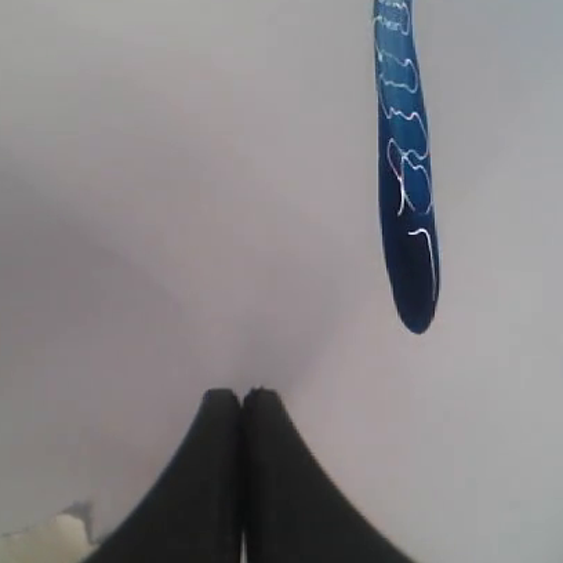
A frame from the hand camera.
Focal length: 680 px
Find the gripper displacement, left-right and up-down in the camera view, that aligns it with the paper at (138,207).
Answer: 2.1cm to the left, 3.2cm up
I'm teleoperating. How do I nudge the gripper in its own frame to get to the stroke?
Answer: 4.4cm to the right, 3.2cm up, 7.4cm forward
What's the depth to the paper?
Answer: 14.2cm
